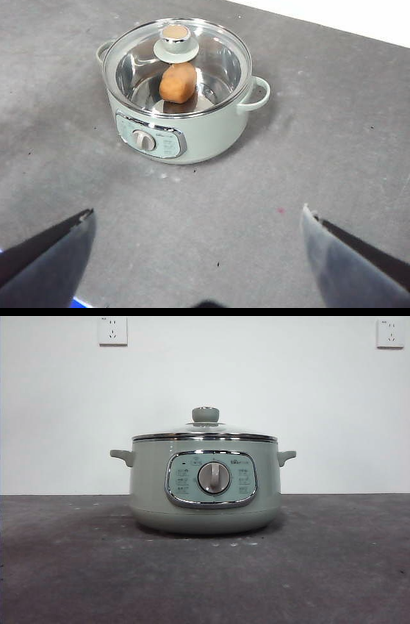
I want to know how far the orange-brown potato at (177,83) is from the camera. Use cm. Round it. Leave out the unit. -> 56
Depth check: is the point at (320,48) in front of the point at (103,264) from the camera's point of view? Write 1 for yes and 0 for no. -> 0
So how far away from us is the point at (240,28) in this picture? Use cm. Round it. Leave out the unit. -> 81
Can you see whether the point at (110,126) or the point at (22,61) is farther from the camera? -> point at (22,61)
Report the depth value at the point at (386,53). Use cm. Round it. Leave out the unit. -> 75
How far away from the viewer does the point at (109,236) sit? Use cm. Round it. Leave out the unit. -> 50
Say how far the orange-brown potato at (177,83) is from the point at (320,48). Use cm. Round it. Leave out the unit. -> 39
